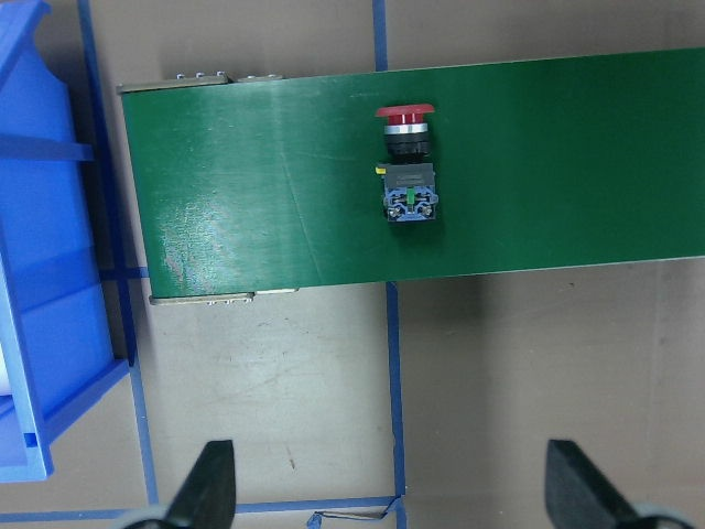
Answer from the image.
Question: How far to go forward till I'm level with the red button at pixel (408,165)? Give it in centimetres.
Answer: 20.8 cm

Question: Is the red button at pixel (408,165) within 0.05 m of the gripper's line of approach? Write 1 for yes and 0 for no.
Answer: 0

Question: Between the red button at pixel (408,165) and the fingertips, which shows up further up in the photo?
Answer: the red button at pixel (408,165)

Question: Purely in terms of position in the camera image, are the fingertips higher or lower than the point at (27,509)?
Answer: higher

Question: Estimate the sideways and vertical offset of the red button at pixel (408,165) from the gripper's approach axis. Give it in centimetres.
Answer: 2.3 cm to the right, 10.5 cm up

